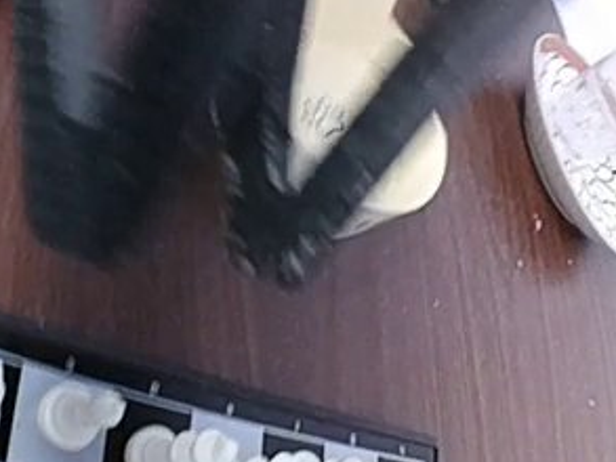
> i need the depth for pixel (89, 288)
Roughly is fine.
25 centimeters
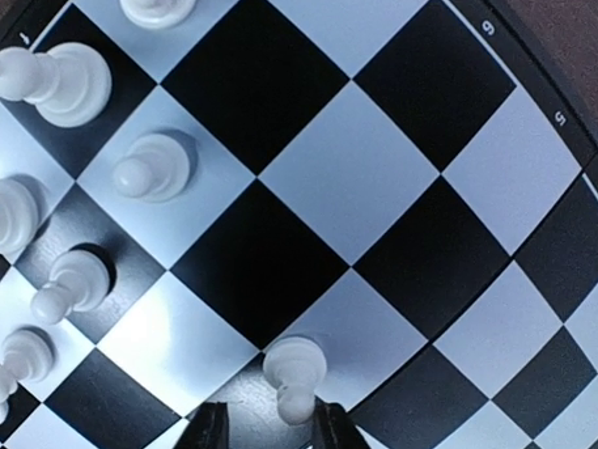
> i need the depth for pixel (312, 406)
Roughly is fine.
10 centimeters
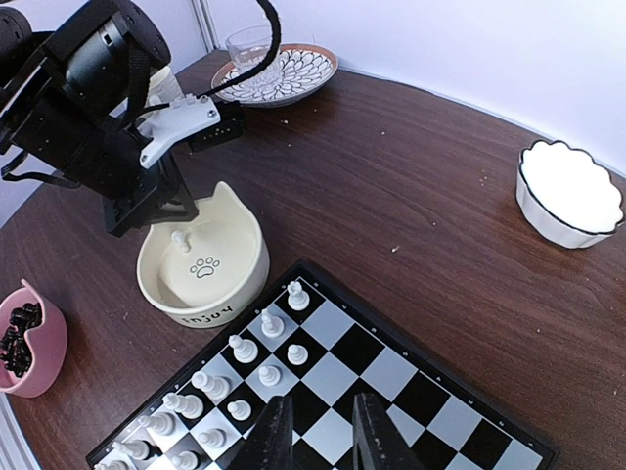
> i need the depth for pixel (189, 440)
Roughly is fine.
21 centimeters
